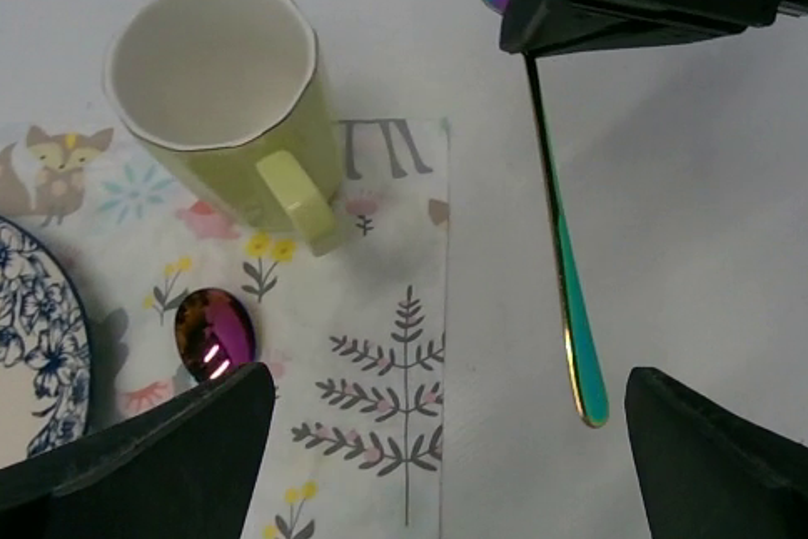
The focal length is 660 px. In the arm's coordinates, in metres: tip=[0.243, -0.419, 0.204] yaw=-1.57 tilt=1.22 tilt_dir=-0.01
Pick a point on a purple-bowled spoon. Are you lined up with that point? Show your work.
Purple-bowled spoon: pixel (212, 332)
Going straight down, the gripper lands at: (447, 462)
Error right in the image ~ -0.113 m
Error up in the image ~ 0.056 m
Image right, in the arm's axes = (cos(yaw), sin(yaw)) = (cos(-1.57), sin(-1.57)) = (0.001, -1.000)
Image up, in the arm's axes = (-sin(yaw), cos(yaw)) = (1.000, 0.001)
Move = error right * image right + error up * image up = -0.113 * (0.001, -1.000) + 0.056 * (1.000, 0.001) = (0.056, 0.113) m
Goal = tip + move = (0.243, -0.419) + (0.056, 0.113) = (0.299, -0.306) m
Distance to move = sqrt(0.056**2 + 0.113**2) = 0.126 m
Lined up (within 0.02 m)? 0.126 >= 0.02, so no
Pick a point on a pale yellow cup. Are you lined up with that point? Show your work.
Pale yellow cup: pixel (221, 70)
Going straight down, the gripper lands at: (447, 462)
Error right in the image ~ -0.104 m
Error up in the image ~ 0.160 m
Image right, in the arm's axes = (cos(yaw), sin(yaw)) = (cos(-1.57), sin(-1.57)) = (0.001, -1.000)
Image up, in the arm's axes = (-sin(yaw), cos(yaw)) = (1.000, 0.001)
Move = error right * image right + error up * image up = -0.104 * (0.001, -1.000) + 0.160 * (1.000, 0.001) = (0.160, 0.104) m
Goal = tip + move = (0.243, -0.419) + (0.160, 0.104) = (0.403, -0.315) m
Distance to move = sqrt(0.160**2 + 0.104**2) = 0.191 m
Lined up (within 0.02 m)? 0.191 >= 0.02, so no
